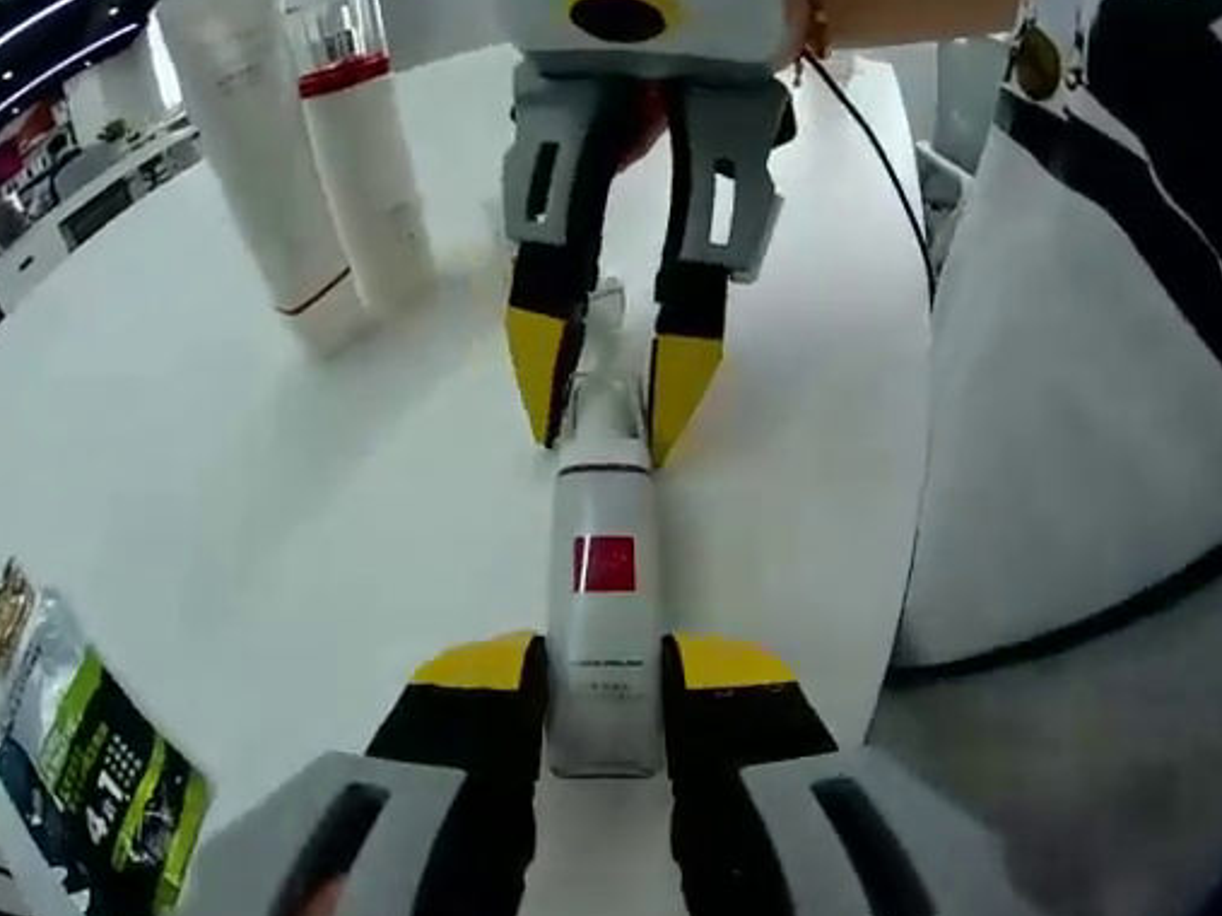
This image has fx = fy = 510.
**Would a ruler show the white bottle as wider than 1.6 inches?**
no

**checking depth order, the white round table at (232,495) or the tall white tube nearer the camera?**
the tall white tube

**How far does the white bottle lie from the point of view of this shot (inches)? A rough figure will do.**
4 inches

